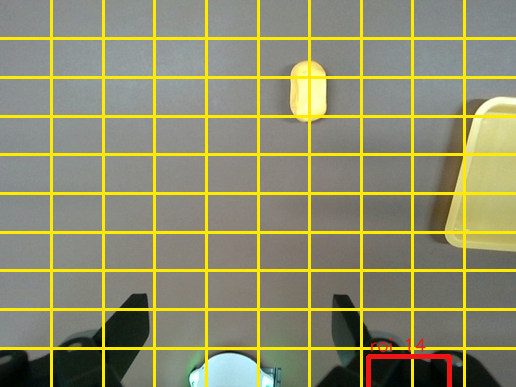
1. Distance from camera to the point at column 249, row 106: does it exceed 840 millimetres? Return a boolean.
False
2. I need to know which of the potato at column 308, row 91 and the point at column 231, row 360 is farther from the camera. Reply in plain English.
The point at column 231, row 360 is further away.
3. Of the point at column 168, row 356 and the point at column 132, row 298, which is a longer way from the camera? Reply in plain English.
The point at column 168, row 356 is further.
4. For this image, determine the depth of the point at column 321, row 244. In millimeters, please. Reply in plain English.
Somewhere near 584 millimetres.
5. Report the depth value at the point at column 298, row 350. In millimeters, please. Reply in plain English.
The camera is 654 millimetres from the point at column 298, row 350.
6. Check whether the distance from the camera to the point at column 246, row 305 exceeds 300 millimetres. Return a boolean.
True
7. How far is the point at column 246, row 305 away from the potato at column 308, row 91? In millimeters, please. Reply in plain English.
roughly 424 millimetres
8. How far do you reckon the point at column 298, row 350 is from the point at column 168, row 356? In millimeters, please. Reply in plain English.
approx 283 millimetres
